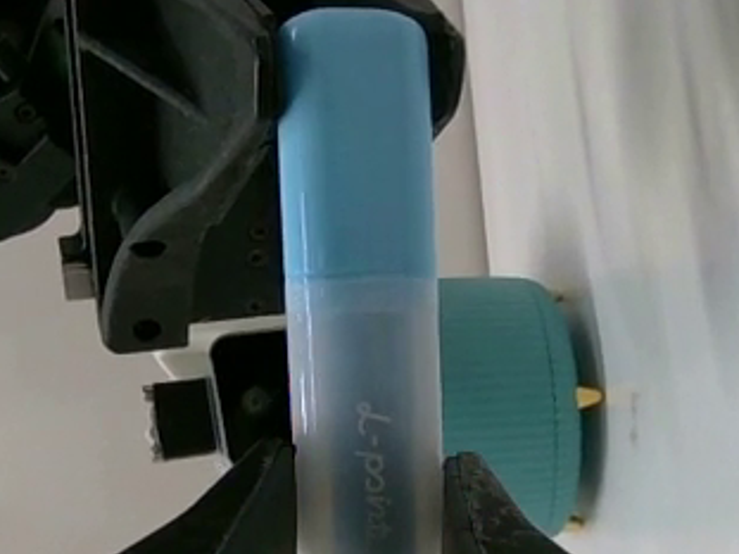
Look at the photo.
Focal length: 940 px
Tell me the distance between the point at (704, 55) and the teal cup at pixel (516, 400).
Somewhere around 0.182 metres.
Tell me the distance between the point at (29, 495) and the point at (77, 391).
Somewhere around 0.084 metres.
Tell me the distance between the point at (293, 300) and the point at (500, 412).
Somewhere around 0.306 metres.
Tell me the distance between the point at (10, 293) and the point at (131, 538).
Somewhere around 0.211 metres.
From the camera, how far is the teal cup at pixel (516, 400)?
The teal cup at pixel (516, 400) sits about 0.434 metres away.
